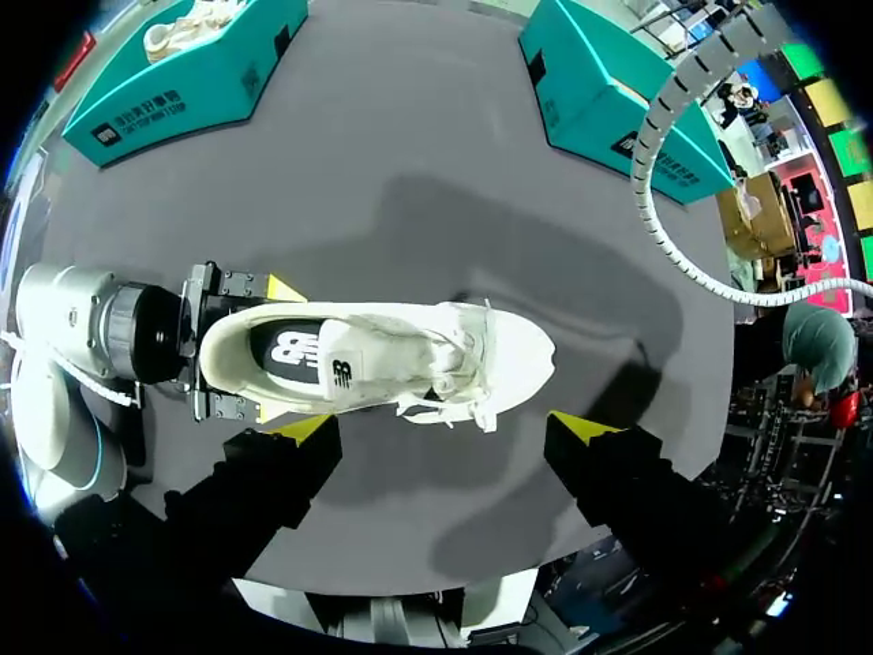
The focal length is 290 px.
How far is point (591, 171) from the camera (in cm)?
34.6
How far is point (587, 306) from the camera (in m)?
0.326
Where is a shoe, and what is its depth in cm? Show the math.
Location: (383, 360)
Opposite edges: (371, 407), (382, 303)
Apparent size = √((382 - 371)² + (407 - 303)²) = 105 px
True size ≈ 6.9 cm
Distance = focal length × true size / apparent size = 290 × 6.9 / 105 = 19.1 cm
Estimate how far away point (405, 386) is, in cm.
19.1
